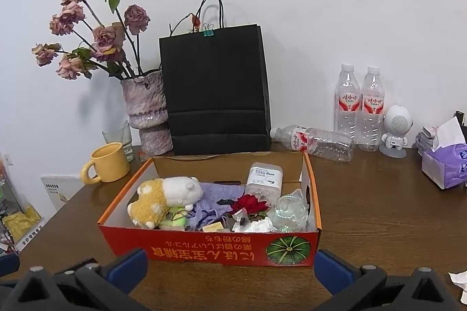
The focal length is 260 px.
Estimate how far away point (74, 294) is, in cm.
7.2
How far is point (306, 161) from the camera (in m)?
0.45
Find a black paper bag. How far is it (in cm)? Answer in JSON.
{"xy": [214, 76], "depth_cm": 56.0}
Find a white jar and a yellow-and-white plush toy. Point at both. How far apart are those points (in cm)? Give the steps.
White jar: pixel (264, 182), depth: about 45.5 cm
Yellow-and-white plush toy: pixel (157, 194), depth: about 43.1 cm
Offset across the image: about 18.8 cm
Depth offset = 45.5 - 43.1 = 2.4 cm
Straight-line distance = sqrt(offset across the image^2 + depth offset^2) = sqrt(18.8^2 + 2.4^2) = 19.0 cm
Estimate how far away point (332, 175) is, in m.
0.54
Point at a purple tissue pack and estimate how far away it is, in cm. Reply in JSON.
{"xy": [450, 166], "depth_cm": 39.7}
